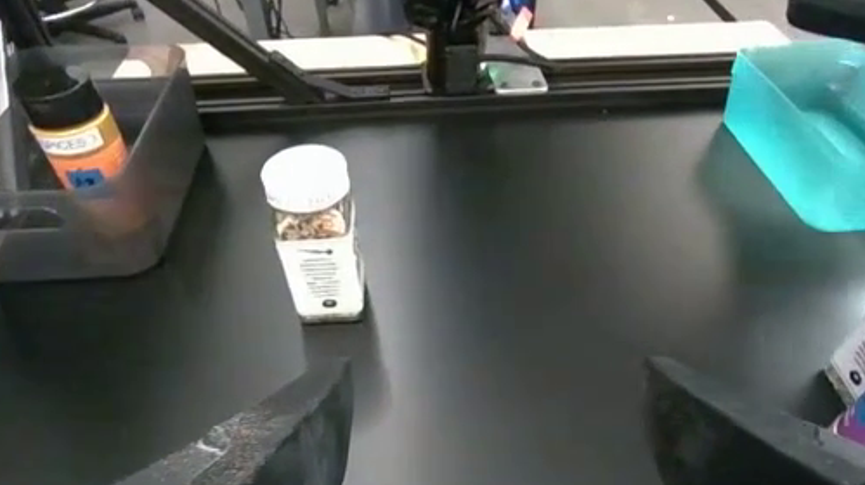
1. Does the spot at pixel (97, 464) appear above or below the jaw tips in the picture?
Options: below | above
below
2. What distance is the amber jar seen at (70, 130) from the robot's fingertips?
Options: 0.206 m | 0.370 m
0.370 m
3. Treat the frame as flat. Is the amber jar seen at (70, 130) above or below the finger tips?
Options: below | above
above
